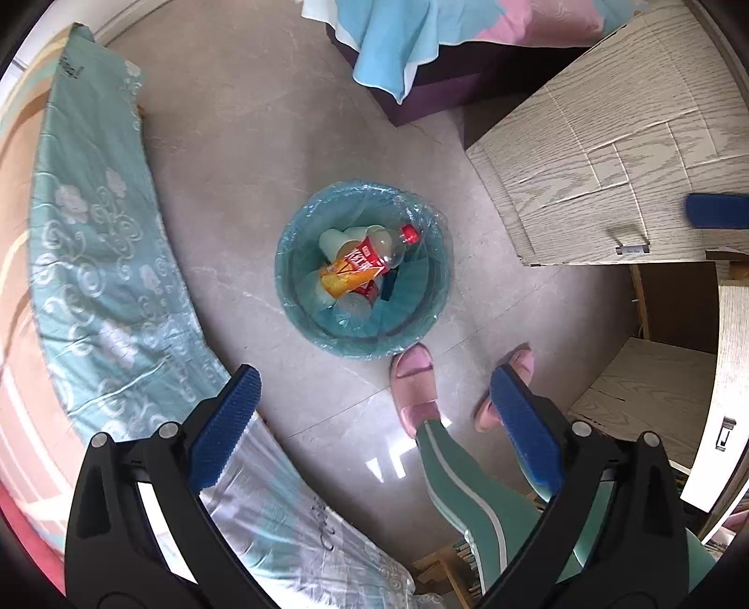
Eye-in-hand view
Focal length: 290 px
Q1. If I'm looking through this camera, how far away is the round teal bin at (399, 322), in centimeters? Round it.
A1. 45 centimeters

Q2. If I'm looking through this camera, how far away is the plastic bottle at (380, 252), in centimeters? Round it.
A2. 42 centimeters

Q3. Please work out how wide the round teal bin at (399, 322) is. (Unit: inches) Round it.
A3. 9 inches

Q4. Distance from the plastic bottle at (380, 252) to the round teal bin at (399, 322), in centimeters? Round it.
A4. 11 centimeters

